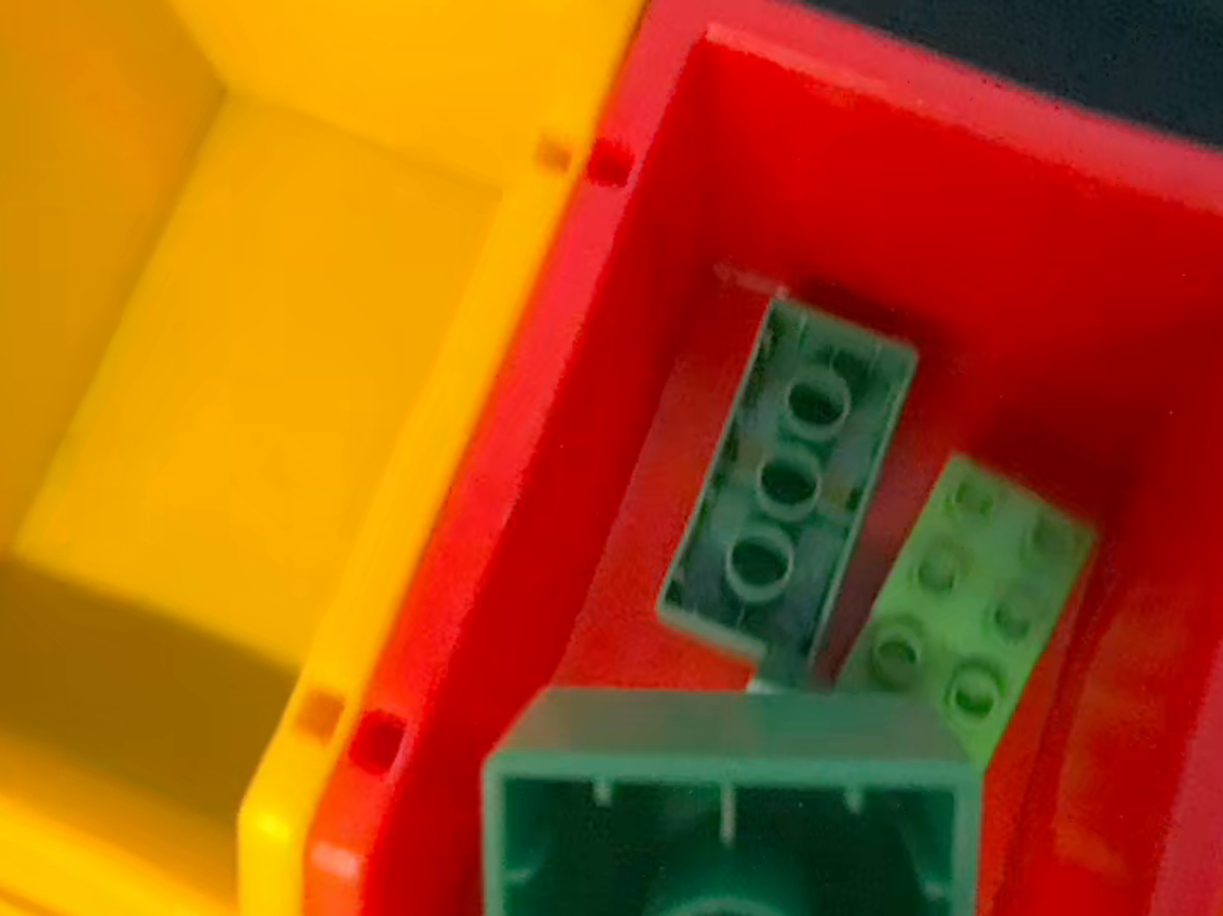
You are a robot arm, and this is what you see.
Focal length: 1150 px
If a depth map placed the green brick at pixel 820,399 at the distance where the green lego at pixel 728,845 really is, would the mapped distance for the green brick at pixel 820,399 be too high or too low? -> too low
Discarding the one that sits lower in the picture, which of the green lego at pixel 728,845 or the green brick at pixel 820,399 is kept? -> the green brick
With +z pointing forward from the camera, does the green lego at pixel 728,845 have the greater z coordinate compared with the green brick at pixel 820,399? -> no
